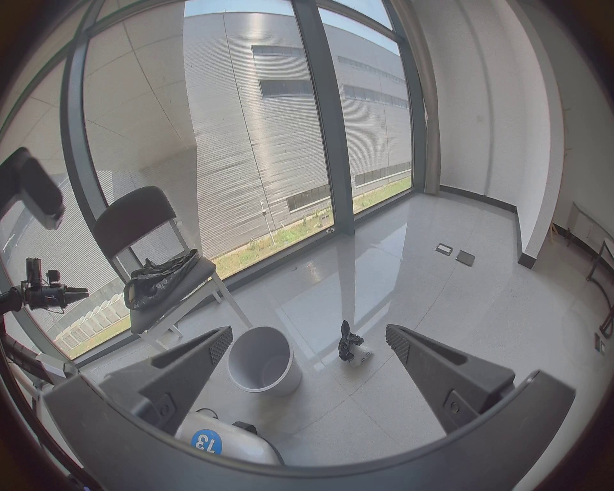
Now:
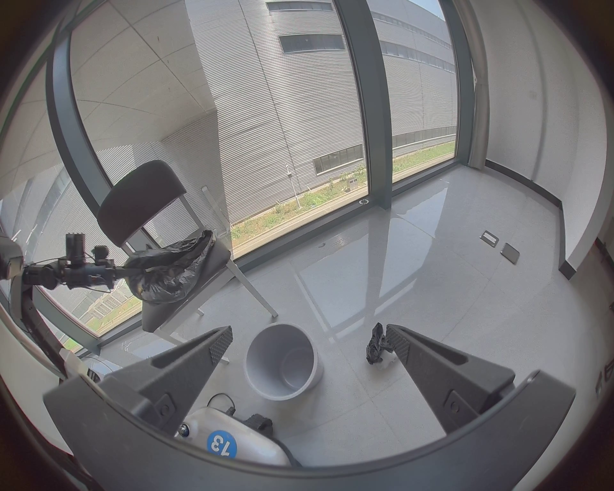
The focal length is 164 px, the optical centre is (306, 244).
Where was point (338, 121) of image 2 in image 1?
[305, 162]
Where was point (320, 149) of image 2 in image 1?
[293, 188]
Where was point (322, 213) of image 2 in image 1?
[294, 241]
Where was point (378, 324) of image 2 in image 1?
[344, 321]
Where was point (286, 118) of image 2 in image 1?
[263, 160]
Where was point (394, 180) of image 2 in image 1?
[357, 210]
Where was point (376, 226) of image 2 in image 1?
[343, 250]
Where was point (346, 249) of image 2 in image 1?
[316, 270]
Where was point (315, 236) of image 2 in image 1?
[288, 261]
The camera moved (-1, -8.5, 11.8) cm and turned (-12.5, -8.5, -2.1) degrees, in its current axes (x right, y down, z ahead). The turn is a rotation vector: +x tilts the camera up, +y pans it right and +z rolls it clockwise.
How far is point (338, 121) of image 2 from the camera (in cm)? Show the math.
In image 1: (305, 162)
Lens distortion: too large to triangulate
Depth ≈ 81.5 cm
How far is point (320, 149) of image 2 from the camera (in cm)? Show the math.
In image 1: (293, 188)
Lens distortion: too large to triangulate
Depth ≈ 88.0 cm
